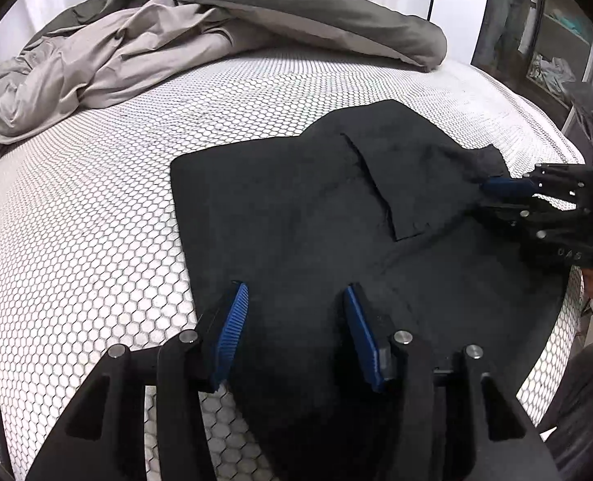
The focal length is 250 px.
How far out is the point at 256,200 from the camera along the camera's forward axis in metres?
0.17

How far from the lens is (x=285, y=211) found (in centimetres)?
16.7

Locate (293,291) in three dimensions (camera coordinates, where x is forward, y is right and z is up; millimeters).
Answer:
(134, -2, -28)

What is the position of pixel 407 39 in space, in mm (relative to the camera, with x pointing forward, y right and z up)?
(397, 262, 464)

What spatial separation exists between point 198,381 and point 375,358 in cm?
5.5

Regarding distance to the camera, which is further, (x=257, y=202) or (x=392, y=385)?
(x=257, y=202)

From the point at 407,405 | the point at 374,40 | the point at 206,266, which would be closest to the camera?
the point at 407,405

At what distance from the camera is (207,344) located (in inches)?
2.85

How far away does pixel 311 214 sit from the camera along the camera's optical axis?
16.7 cm

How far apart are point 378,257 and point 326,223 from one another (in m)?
0.04

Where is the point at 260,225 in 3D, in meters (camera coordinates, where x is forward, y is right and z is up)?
(0.161, -0.023, 0.010)

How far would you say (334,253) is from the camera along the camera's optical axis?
0.15m

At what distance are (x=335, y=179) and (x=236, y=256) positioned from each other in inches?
3.73

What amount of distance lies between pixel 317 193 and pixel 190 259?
99 mm

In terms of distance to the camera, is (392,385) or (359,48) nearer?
(392,385)

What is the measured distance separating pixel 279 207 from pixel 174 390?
0.13 metres

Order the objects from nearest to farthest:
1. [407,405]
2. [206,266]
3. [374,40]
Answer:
1. [407,405]
2. [206,266]
3. [374,40]

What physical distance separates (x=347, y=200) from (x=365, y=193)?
0.02m

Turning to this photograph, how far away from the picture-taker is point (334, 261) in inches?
5.82

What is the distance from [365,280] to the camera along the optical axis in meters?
0.14

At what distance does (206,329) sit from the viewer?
80 mm

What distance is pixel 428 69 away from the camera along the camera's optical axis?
0.46 meters

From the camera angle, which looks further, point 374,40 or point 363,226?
point 374,40
